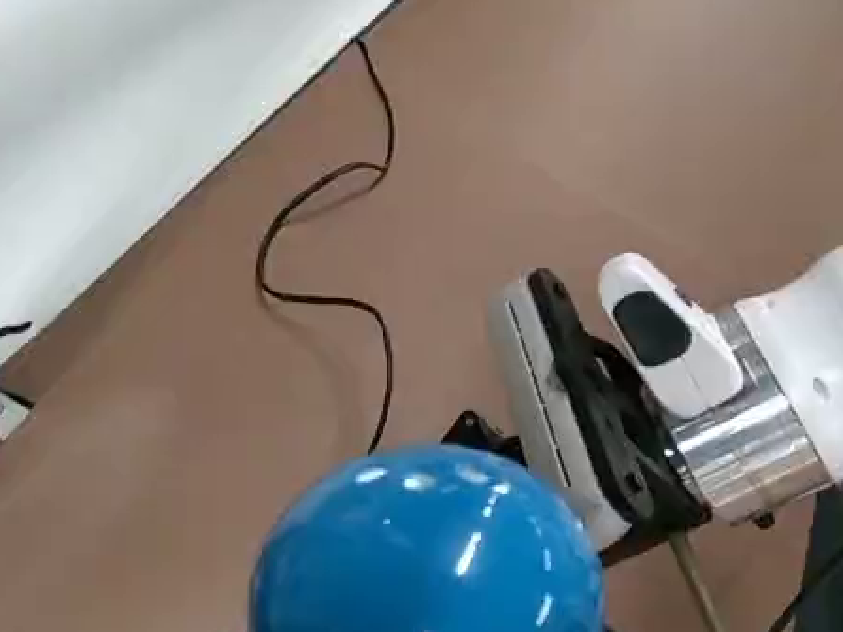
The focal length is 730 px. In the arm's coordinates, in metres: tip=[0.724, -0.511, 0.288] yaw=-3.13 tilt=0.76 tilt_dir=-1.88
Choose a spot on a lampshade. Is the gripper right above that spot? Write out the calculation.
Lampshade: pixel (427, 597)
Spot straight below the gripper: (453, 591)
Gap right in the picture ≈ -0.015 m
Gap up in the picture ≈ -0.015 m
Picture right, in the arm's axes = (cos(yaw), sin(yaw)) = (cos(-3.13), sin(-3.13)) = (-1.000, -0.012)
Picture up, in the arm's axes = (-sin(yaw), cos(yaw)) = (0.012, -1.000)
Move = gap right × picture right + gap up × picture up = -0.015 × (-1.000, -0.012) + (-0.015) × (0.012, -1.000) = (0.015, 0.015) m
Goal = tip + move = (0.724, -0.511) + (0.015, 0.015) = (0.739, -0.496) m
Distance to move = √(0.015² + 0.015²) = 0.021 m
Lined up (within 0.02 m)? 0.021 ≥ 0.02, so no
